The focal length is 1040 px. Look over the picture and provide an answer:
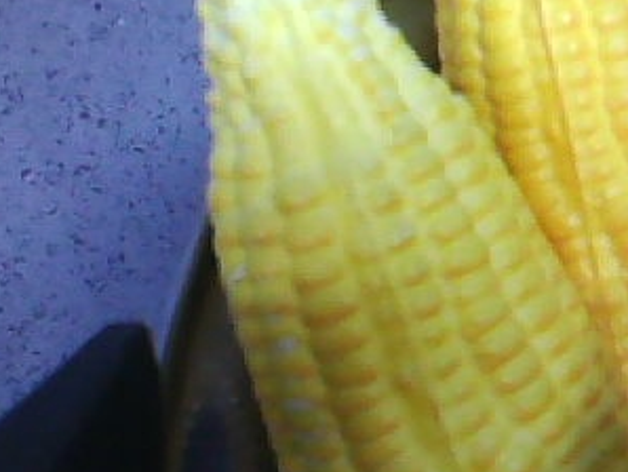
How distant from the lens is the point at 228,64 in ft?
0.412

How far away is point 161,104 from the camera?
0.306 meters

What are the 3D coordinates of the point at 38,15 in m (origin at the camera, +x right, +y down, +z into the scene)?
(-0.081, -0.065, 0.314)

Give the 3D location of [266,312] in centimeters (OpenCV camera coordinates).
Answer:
(-0.6, 0.9, 12.7)

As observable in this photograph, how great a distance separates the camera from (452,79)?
15.6 centimetres

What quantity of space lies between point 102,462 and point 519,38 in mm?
81

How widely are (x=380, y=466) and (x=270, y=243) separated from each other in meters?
0.028

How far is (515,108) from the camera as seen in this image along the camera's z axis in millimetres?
147

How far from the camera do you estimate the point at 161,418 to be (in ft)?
0.397

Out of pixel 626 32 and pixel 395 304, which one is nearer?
pixel 395 304

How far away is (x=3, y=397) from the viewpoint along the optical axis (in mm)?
273

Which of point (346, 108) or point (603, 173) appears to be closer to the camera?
point (346, 108)

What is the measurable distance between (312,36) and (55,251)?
0.181 meters

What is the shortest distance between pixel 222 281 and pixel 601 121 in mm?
57

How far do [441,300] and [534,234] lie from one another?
1.9 centimetres

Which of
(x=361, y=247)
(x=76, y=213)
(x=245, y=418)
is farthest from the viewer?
(x=76, y=213)

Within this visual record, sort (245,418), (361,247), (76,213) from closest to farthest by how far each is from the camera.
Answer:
(361,247) → (245,418) → (76,213)

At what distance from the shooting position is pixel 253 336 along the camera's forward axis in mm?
130

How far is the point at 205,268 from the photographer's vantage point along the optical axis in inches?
5.68

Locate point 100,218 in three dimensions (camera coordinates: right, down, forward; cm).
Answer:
(-5.8, -0.5, 29.2)

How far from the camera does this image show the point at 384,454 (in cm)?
12.3

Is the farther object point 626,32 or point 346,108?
point 626,32

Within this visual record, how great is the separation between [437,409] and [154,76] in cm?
20.9
